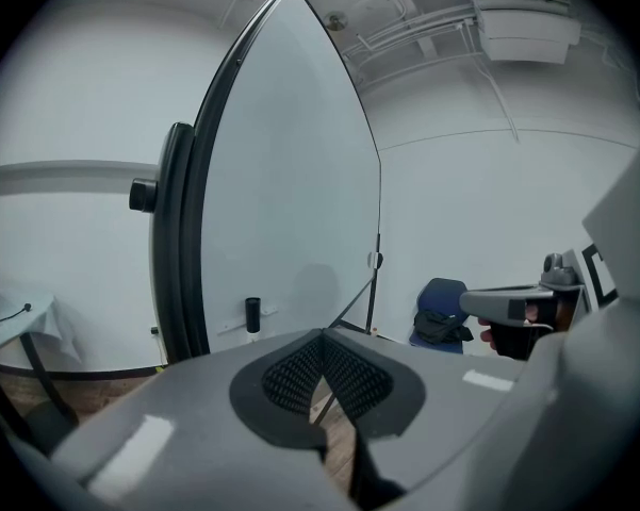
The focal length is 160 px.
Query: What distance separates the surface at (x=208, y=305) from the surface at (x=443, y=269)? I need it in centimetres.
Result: Estimated: 162.6 centimetres.
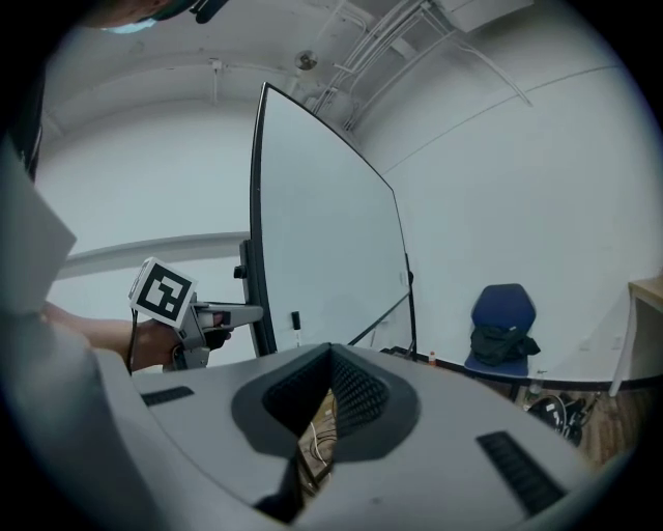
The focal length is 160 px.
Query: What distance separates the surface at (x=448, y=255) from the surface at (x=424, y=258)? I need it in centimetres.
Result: Estimated: 23.7 centimetres.
